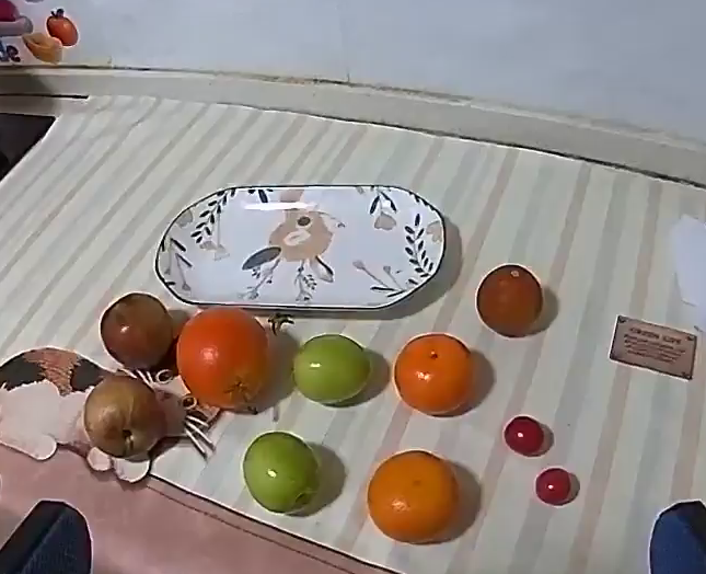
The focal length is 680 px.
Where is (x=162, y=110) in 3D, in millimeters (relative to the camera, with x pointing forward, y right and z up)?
(864, -255, 238)

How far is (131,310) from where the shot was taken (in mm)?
557

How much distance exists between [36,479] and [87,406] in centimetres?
9.2

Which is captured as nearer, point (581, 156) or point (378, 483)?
point (378, 483)

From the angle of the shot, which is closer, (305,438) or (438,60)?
(305,438)

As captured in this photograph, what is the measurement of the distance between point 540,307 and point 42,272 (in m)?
0.517

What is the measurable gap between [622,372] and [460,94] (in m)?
0.360

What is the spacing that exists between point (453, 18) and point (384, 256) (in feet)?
0.848

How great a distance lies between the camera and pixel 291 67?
2.557 feet

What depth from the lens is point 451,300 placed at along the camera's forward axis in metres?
0.593

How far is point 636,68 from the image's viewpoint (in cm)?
60.6

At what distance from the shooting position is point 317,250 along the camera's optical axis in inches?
25.32

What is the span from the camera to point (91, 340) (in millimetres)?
614

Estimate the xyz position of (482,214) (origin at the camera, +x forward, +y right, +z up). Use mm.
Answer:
(659, 127, 72)

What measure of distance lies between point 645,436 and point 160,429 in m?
0.380

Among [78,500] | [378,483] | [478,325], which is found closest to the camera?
[378,483]

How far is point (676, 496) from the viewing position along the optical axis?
17.46 inches

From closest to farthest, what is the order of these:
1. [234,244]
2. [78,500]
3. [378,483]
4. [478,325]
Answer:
1. [378,483]
2. [78,500]
3. [478,325]
4. [234,244]

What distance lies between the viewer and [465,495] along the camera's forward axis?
470mm

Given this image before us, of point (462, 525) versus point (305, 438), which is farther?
point (305, 438)

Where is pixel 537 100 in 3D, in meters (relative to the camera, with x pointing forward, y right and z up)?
(0.685, 0.195, 0.200)

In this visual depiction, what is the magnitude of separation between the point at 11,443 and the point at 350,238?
14.66 inches

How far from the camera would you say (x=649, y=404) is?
1.632 ft
